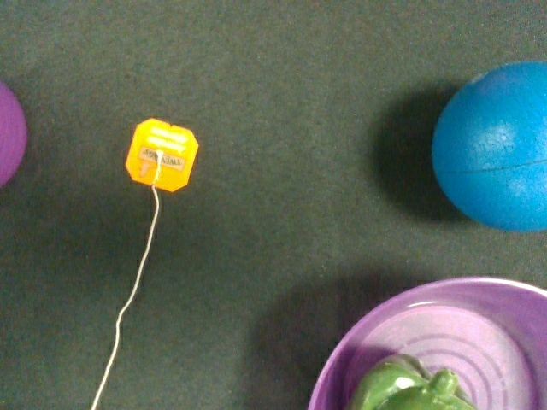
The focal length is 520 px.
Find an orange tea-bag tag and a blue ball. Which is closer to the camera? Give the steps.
Orange tea-bag tag: pixel (161, 155), depth ≈ 22.4 cm
Blue ball: pixel (495, 148), depth ≈ 17.7 cm
Comparison: 17.7 < 22.4
Answer: blue ball
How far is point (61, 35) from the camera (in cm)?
23.1
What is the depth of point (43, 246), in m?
0.232
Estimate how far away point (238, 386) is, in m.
0.229
